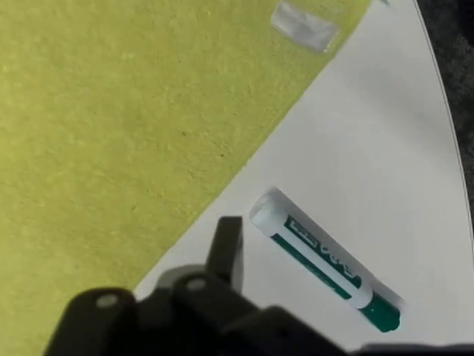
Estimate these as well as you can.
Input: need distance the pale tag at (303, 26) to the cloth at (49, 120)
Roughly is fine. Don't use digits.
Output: six inches
